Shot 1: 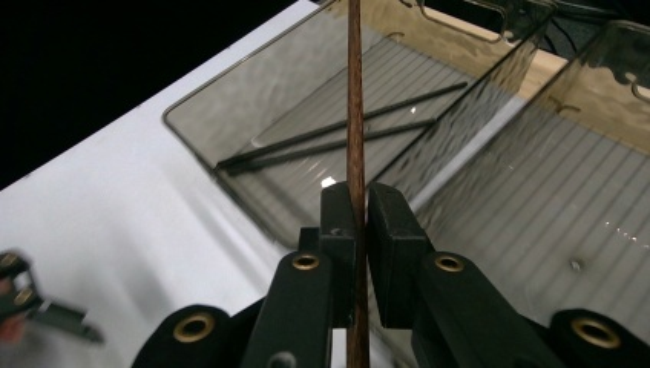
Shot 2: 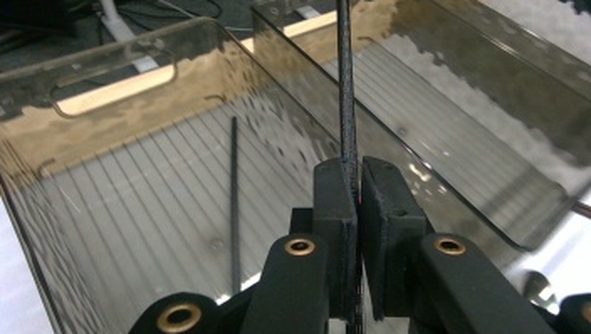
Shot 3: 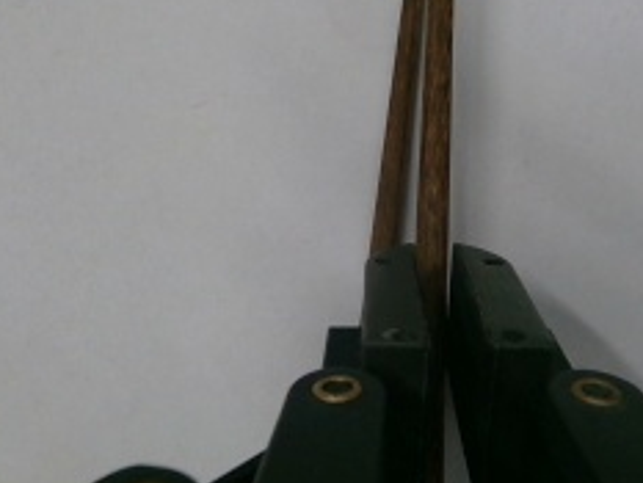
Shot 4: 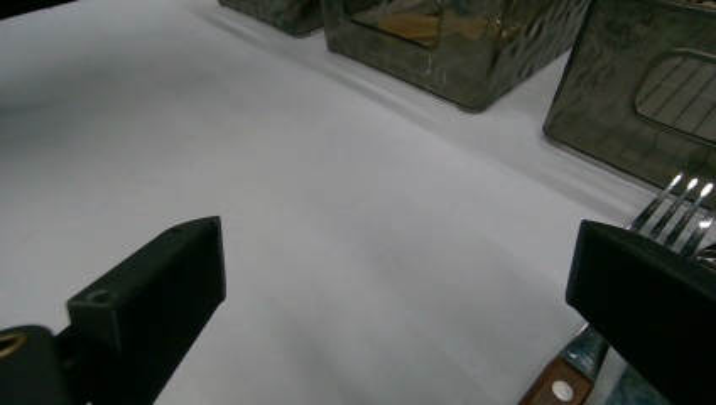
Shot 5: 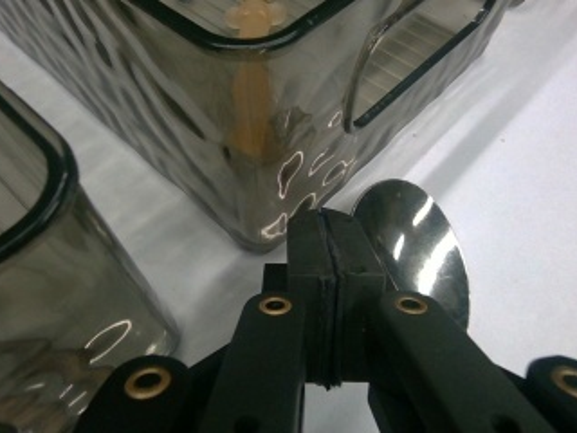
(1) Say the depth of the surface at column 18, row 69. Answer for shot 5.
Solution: 16.5 centimeters
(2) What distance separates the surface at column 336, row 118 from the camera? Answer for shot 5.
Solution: 9.6 centimeters
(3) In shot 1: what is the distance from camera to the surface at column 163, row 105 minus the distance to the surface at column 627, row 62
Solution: 14.0 centimeters
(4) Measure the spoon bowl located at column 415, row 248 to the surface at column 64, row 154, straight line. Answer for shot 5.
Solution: 7.7 centimeters
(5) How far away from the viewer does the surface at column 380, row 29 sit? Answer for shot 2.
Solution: 38.9 centimeters
